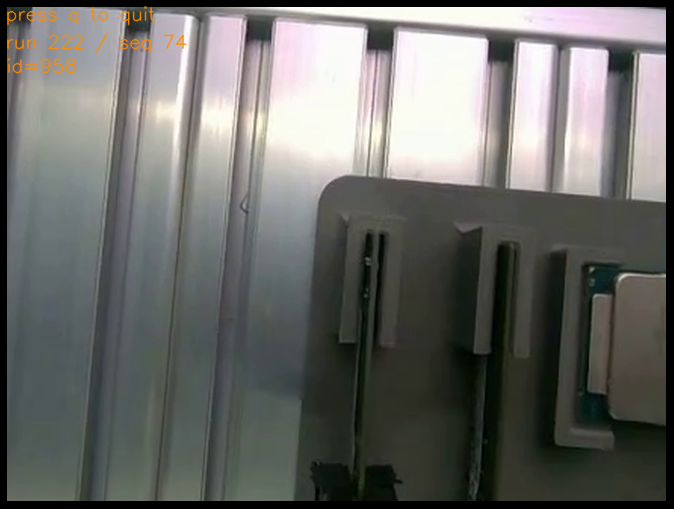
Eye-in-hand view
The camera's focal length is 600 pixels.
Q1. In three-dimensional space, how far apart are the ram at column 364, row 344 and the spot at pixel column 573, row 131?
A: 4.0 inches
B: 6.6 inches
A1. A

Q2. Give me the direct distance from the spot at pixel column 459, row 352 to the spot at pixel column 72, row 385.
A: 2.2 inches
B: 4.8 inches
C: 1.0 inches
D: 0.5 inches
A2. B

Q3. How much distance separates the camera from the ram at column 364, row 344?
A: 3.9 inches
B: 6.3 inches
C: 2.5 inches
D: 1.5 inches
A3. B

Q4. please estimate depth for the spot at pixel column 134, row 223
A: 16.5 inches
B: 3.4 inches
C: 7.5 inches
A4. C

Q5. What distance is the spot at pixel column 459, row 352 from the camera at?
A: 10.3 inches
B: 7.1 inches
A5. B

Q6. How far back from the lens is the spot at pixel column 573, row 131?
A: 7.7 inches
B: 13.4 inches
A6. A

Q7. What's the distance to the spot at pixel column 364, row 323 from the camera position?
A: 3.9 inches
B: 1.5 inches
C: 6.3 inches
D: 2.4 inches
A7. C

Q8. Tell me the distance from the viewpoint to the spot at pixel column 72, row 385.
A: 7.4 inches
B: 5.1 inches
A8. A

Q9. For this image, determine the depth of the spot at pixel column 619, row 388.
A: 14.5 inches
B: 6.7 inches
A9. B

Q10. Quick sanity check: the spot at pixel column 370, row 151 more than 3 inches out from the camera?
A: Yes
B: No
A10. A

